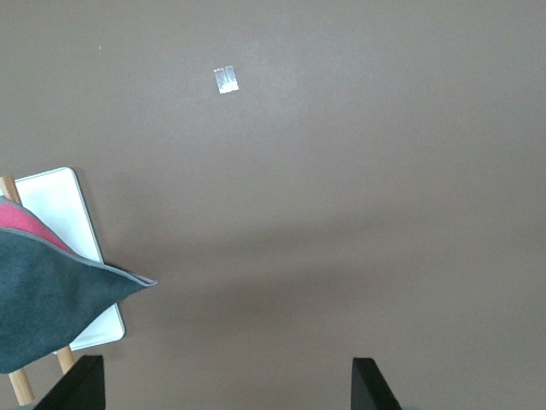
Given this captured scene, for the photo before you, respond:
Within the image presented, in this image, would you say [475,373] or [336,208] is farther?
[475,373]

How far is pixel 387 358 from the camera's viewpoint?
0.581 meters

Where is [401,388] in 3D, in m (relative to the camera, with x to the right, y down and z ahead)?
(0.179, 0.256, 0.589)

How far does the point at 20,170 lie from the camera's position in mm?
530

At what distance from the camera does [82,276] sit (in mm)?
498

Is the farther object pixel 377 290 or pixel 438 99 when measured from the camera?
pixel 377 290

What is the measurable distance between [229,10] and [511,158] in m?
0.401

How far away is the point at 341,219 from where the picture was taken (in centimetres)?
55.0

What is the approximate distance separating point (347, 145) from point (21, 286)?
0.407 metres

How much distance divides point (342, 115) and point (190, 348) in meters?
0.372

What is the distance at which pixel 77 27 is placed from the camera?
1.657 ft

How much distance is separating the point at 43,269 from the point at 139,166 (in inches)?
6.60

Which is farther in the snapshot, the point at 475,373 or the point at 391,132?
the point at 475,373

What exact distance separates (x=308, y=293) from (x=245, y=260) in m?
0.095

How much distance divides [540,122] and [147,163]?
499 mm

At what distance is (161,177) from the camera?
1.758 ft

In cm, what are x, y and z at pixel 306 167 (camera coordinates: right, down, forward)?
(4.2, -4.8, 53.9)

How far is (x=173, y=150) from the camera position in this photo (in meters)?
0.531

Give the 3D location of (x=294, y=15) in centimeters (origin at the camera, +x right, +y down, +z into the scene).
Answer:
(2.5, -23.0, 51.1)

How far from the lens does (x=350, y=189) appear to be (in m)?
0.545

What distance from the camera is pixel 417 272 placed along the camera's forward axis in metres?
0.564
